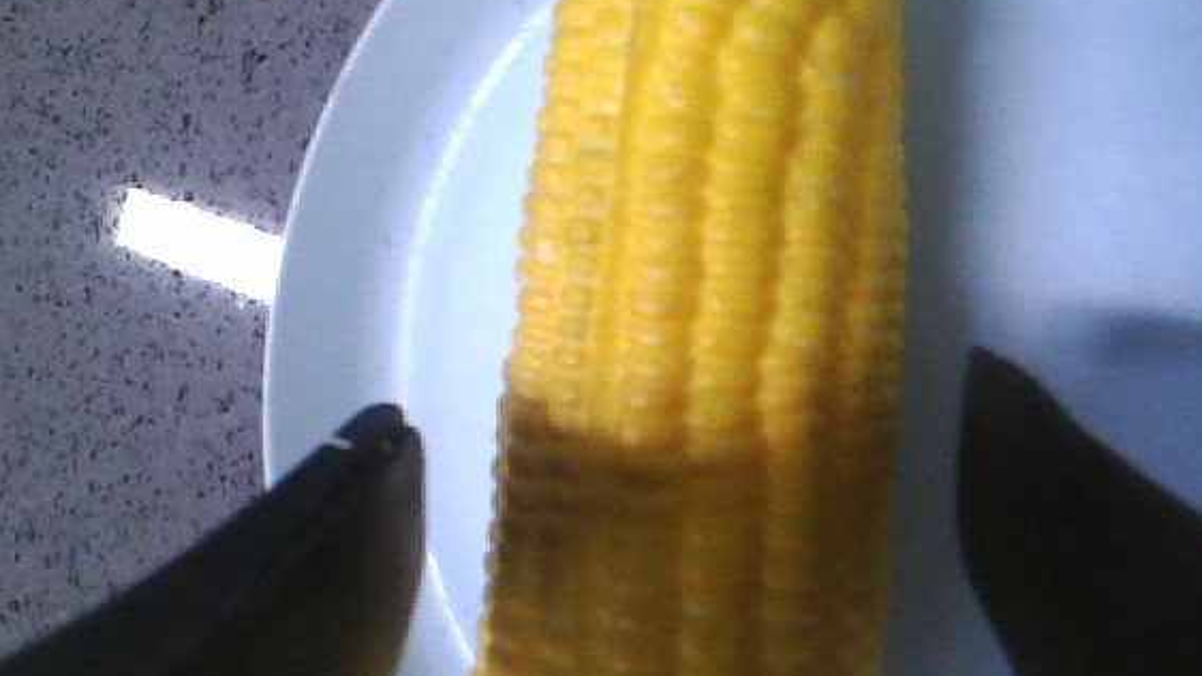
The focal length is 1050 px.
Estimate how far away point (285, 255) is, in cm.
18.5
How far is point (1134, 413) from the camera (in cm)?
13.5
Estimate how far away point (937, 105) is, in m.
0.152
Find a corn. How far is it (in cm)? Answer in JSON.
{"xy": [698, 435], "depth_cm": 11.2}
